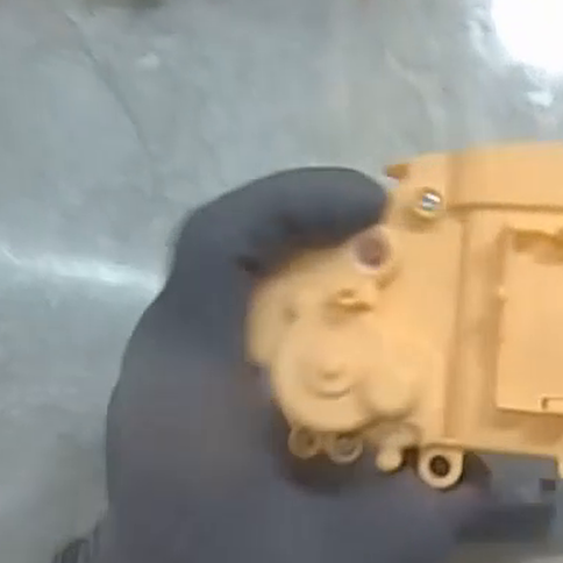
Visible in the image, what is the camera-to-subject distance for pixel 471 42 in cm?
34.2

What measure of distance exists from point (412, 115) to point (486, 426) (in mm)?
178

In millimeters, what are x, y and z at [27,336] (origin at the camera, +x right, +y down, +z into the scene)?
(-94, 21, 327)

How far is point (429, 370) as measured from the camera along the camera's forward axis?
18.9cm

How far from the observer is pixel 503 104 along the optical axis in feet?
1.11

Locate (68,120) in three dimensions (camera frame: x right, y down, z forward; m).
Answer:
(-0.080, -0.060, 0.332)

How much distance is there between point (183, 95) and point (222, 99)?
0.01 metres

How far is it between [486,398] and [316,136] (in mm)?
173

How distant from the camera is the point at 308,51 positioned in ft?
1.11

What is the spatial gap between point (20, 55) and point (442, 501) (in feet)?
0.79

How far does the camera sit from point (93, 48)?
33.7 centimetres

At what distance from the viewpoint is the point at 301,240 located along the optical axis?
0.638ft

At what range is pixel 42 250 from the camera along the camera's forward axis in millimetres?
329

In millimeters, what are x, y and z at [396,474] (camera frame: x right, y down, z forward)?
(25, 42, 191)

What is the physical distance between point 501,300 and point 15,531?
0.21 m

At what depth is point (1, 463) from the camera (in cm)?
32.0

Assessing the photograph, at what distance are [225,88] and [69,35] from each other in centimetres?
6.2

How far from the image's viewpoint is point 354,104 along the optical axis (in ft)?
1.11
